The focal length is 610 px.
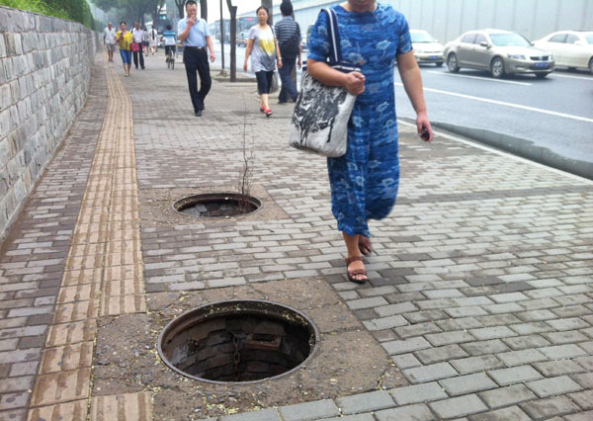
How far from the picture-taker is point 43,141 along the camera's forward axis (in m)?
6.79

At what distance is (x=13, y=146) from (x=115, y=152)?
2.70 m

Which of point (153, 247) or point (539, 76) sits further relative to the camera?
point (539, 76)

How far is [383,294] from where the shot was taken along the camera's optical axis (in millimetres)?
3752

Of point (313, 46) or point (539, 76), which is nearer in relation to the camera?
point (313, 46)

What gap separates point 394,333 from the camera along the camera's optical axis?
3256 millimetres

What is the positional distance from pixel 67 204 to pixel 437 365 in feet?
12.6

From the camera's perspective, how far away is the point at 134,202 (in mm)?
5578

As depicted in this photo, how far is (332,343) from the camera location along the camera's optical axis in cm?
315

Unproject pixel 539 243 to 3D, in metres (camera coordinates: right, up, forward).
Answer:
(1.87, -0.25, 4.70)

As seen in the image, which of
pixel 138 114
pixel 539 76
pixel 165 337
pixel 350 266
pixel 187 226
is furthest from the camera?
pixel 539 76

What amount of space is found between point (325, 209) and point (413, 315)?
2162 mm

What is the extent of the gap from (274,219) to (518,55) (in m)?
17.2

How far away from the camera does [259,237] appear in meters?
4.71

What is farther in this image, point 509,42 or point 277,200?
point 509,42

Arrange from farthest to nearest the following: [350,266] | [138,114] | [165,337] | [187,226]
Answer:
1. [138,114]
2. [187,226]
3. [350,266]
4. [165,337]

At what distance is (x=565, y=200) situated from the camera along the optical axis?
590 cm

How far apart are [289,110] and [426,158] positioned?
17.6 feet

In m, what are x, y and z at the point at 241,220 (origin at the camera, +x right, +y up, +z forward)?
(-0.46, -0.09, 5.12)

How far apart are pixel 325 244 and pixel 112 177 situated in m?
2.99

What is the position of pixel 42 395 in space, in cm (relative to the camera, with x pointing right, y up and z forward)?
(-111, -81, 268)

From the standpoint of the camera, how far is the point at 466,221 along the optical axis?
5.21m

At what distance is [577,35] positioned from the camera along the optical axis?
22.5 metres
